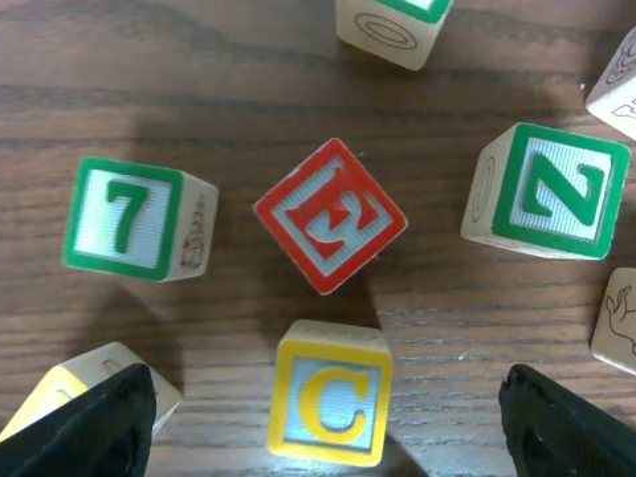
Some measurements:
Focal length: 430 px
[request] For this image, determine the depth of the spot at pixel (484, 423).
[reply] About 13.5 cm.
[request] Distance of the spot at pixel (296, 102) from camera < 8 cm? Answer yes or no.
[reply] No.
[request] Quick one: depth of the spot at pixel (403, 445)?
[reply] About 13.7 cm.
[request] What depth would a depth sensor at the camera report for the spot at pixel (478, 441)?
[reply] About 13.5 cm.
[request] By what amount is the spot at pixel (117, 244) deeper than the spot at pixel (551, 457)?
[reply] About 3.7 cm.
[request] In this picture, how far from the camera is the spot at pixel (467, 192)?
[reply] About 13.8 cm.
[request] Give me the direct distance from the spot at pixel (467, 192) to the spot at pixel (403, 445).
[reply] About 8.4 cm.
